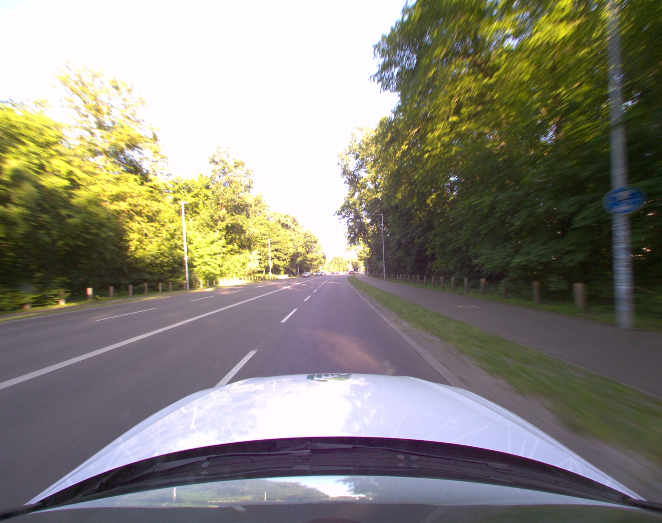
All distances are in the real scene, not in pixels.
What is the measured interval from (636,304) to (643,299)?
1.75ft

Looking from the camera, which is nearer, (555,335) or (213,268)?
(555,335)

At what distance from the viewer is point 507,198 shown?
10051 millimetres

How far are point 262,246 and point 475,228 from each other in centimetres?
5524

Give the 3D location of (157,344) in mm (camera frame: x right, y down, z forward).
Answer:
(-3719, 1761, 5779)

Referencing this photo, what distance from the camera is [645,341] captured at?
207 inches

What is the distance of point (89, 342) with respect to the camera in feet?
19.7

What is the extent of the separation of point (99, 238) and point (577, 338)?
63.1 feet

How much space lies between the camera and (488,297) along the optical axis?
12.5 m

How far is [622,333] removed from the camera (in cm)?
583

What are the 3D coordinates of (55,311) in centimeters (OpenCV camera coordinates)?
(-1211, 218, 1177)

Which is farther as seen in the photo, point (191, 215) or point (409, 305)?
point (191, 215)

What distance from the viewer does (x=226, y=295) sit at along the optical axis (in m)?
17.9

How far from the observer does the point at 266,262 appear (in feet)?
203

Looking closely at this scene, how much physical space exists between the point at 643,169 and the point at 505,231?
11.7ft

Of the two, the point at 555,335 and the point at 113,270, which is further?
the point at 113,270

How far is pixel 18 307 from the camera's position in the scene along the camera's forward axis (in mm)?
12990

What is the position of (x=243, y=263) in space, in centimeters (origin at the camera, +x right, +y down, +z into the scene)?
(-1438, 36, 4497)

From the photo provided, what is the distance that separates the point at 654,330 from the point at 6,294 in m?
23.4

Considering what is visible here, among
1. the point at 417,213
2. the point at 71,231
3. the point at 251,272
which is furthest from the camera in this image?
the point at 251,272

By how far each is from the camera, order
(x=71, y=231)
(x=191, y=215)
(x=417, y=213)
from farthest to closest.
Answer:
(x=191, y=215), (x=417, y=213), (x=71, y=231)

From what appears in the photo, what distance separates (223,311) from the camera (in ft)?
35.3

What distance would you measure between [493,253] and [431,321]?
178 inches
